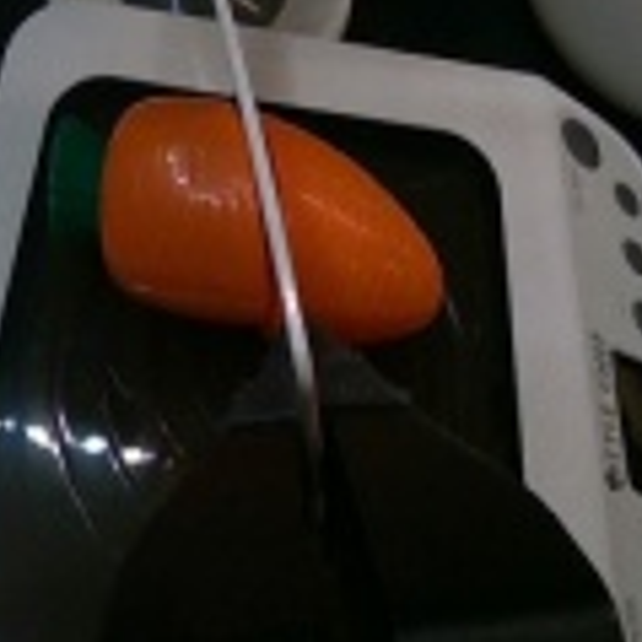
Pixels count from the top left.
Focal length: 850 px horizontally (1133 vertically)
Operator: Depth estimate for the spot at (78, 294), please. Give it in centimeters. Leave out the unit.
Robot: 19.0
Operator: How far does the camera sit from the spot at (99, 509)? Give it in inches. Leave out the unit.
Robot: 6.7
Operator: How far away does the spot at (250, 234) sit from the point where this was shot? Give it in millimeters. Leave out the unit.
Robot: 177
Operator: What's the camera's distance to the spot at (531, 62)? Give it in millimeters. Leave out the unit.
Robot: 291
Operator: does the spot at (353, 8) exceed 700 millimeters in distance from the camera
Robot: no
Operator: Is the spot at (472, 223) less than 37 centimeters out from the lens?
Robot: yes
